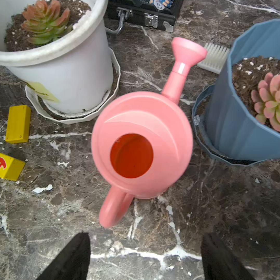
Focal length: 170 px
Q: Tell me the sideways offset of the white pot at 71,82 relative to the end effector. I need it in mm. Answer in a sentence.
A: The side-to-side move that centers the gripper on the white pot at 71,82 is 93 mm left.
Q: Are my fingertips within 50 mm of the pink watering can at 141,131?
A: No
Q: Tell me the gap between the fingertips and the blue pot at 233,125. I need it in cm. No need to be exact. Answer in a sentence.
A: The blue pot at 233,125 is located 14 cm from the end effector's fingertips.
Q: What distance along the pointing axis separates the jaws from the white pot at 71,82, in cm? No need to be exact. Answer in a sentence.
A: Along where the gripper points, the separation between its tips and the white pot at 71,82 is 17 cm.
